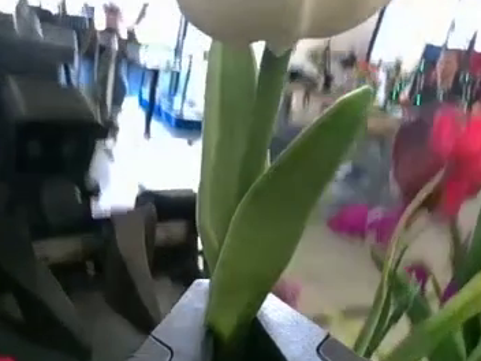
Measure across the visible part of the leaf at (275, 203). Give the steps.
Actual span ≈ 1.2 cm
Edges: (250, 189), (306, 221)
Span in the image = √((306 − 250)² + (221 − 189)²) = 64 px
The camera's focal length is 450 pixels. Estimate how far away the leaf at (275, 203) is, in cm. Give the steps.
Distance from the camera = focal length × actual span ÷ span in the image = 450 × 1.2 ÷ 64 = 8.4 cm
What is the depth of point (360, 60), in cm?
348.6
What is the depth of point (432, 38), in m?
3.68
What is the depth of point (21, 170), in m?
0.23
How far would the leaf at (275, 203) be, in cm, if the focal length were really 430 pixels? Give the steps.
Distance from the camera = focal length × actual span ÷ span in the image = 430 × 1.2 ÷ 64 = 8.1 cm
